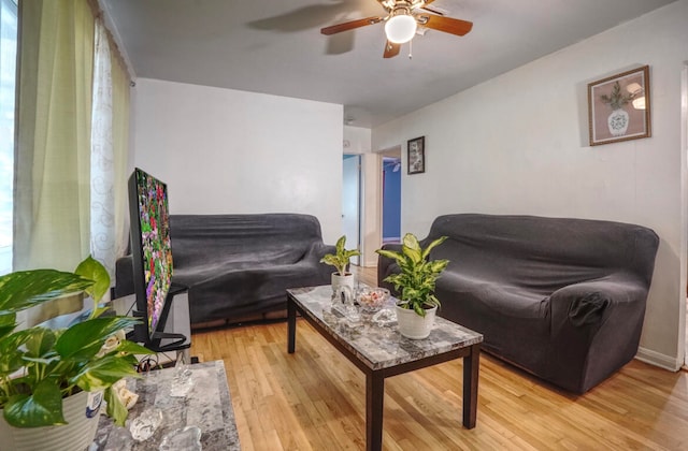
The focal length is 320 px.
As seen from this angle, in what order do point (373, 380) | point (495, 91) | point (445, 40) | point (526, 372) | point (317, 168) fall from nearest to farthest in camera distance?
point (373, 380)
point (526, 372)
point (445, 40)
point (495, 91)
point (317, 168)

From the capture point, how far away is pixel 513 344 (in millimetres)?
2002

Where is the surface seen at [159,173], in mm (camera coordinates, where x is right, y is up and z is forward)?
(-2030, 574, 3473)

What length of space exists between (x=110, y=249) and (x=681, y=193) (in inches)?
148

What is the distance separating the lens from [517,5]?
2064mm

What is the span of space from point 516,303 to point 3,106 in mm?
2699

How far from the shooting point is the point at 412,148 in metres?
4.43

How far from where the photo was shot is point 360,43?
258 cm

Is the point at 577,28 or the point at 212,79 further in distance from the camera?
the point at 212,79

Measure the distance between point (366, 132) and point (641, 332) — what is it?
4305 millimetres

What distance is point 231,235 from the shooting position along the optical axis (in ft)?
11.5

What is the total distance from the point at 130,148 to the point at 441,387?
3.63 m

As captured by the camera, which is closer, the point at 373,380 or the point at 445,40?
the point at 373,380

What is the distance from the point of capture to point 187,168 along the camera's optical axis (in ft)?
11.8

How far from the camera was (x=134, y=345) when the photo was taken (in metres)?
0.54

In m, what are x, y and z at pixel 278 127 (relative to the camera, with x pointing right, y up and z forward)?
(-0.82, 1.24, 3.99)

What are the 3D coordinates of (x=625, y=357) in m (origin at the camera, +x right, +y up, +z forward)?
(1.78, -0.83, 2.00)

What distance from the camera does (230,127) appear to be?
375cm

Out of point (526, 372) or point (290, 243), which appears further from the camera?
point (290, 243)

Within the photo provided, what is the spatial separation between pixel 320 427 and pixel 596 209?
2.53 meters

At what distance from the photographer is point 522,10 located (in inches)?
83.0

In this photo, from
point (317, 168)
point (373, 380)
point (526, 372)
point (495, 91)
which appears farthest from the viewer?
point (317, 168)

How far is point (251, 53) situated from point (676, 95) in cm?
313
